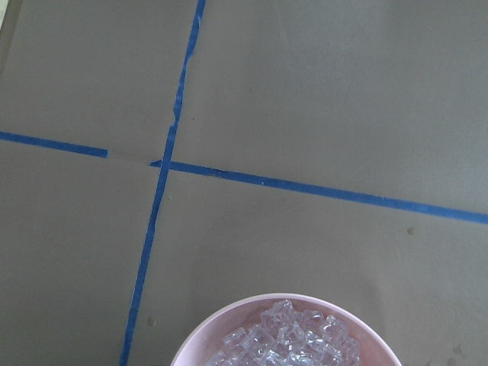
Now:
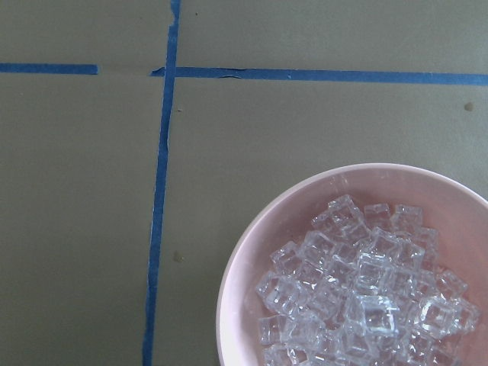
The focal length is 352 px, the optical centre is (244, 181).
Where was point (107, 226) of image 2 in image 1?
[98, 286]
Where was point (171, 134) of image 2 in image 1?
[159, 217]
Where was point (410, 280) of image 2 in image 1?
out of view
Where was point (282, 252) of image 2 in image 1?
[233, 335]
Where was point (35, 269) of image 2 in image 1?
[36, 312]
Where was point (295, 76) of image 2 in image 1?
[267, 183]
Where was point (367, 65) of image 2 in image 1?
[329, 182]
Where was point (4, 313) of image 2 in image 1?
[7, 344]
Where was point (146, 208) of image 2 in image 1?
[130, 276]
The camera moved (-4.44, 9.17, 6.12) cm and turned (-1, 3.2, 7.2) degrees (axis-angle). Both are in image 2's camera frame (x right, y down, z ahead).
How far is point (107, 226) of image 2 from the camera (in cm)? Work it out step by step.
Match in image 1: (98, 286)
Lens distortion: small
With the camera's turn undone = (98, 286) rotated by (1, -3.2, -7.2) degrees = (90, 301)
Disparity in y = 301 - 226 = 75 px
Pixels from centre = 301 - 181 = 120 px
Depth = (focal length * move down - pixels from centre * move ahead) / disparity = (352 * 9.17 - 120 * 6.12) / 75 = (3227.84 - 734.4) / 75 = 2493.44 / 75 = 33.2 cm
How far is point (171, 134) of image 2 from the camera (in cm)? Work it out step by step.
Match in image 1: (159, 217)
Lens distortion: small
With the camera's turn undone = (159, 217) rotated by (1, -3.2, -7.2) degrees = (143, 223)
Disparity in y = 223 - 134 = 89 px
Pixels from centre = 223 - 181 = 42 px
Depth = (focal length * move down - pixels from centre * move ahead) / disparity = (352 * 9.17 - 42 * 6.12) / 89 = (3227.84 - 257.04) / 89 = 2970.8 / 89 = 33.4 cm
